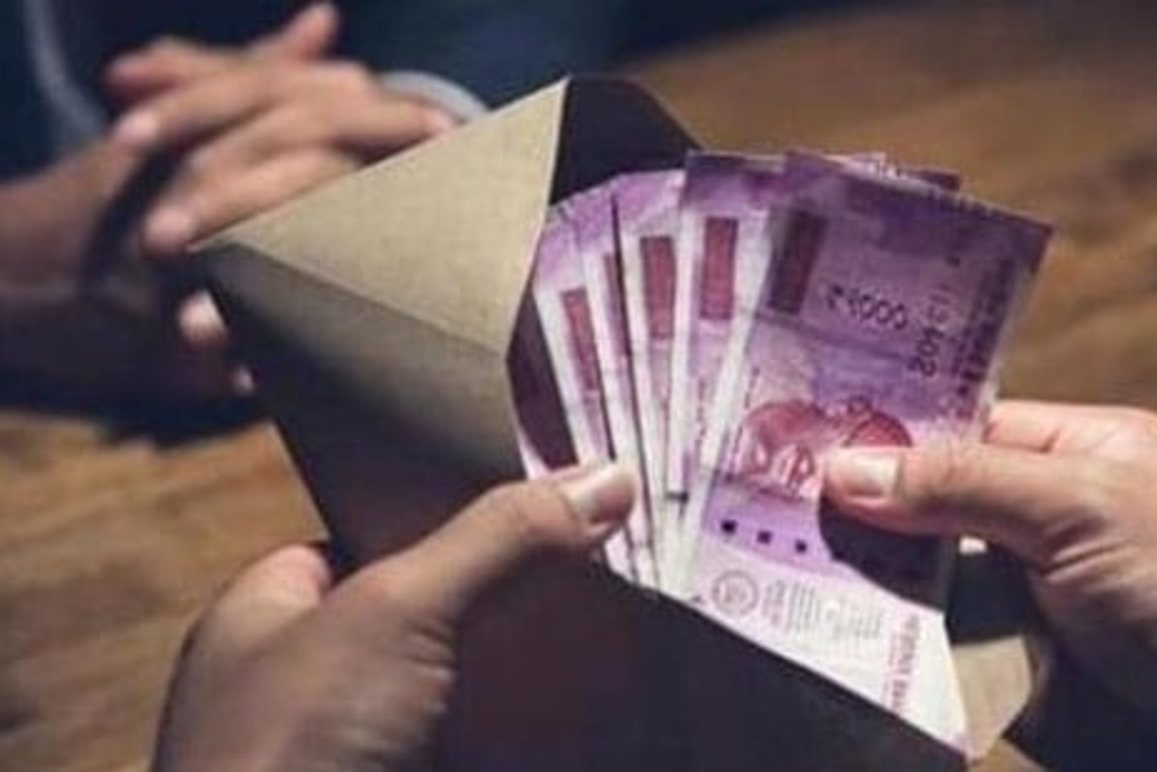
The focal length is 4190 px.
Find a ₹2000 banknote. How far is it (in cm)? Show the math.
Pixel: (775, 383)
Endpoints: (705, 158), (930, 733)
Size in pixels = √((930 − 705)² + (733 − 158)²) = 617 px
Physical size ≈ 15.0 cm
Depth = focal length × physical size ÷ size in pixels = 4190 × 15.0 ÷ 617 = 101.9 cm
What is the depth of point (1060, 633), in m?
1.069
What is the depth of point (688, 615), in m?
0.997
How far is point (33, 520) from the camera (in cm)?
127.8
